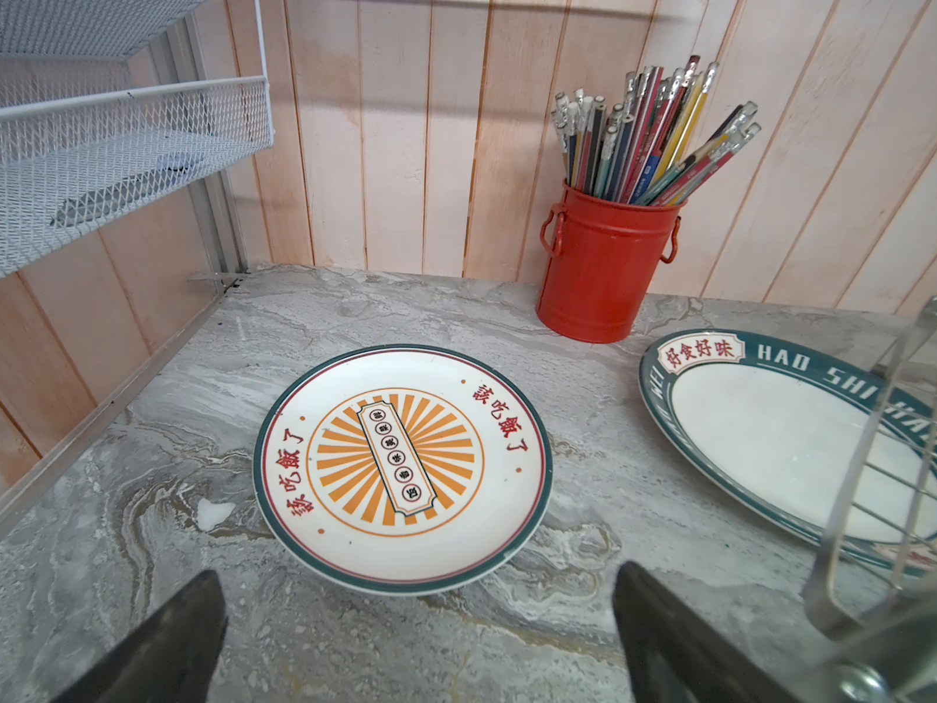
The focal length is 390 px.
Prompt: If the robot picked up the plate at <403, 447>, would it need to carry it left or right to reach the dish rack at <9, 162>? Return JSON.
Response: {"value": "left"}

Prompt: Is the plate at <403, 447> closer to the camera or farther from it than the dish rack at <9, 162>? Return JSON.
Response: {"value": "farther"}

Prompt: In the photo, compared with the plate at <403, 447>, is the dish rack at <9, 162> down or up? Return JSON.
Response: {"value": "up"}

